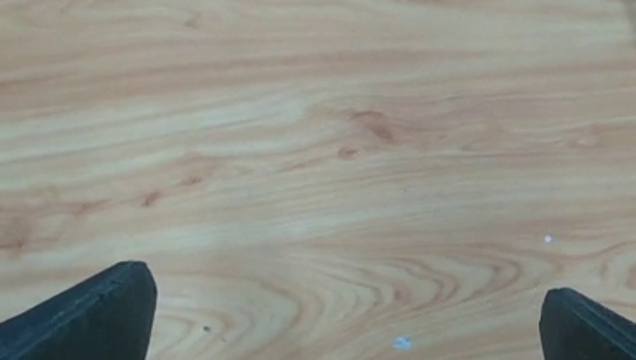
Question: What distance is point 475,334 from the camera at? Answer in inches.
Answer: 12.1 inches

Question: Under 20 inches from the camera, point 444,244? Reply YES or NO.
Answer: YES

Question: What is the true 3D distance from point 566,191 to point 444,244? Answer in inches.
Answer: 2.5 inches

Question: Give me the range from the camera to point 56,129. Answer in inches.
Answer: 14.1 inches

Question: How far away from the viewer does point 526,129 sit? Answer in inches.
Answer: 13.5 inches

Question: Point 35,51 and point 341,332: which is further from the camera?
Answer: point 35,51

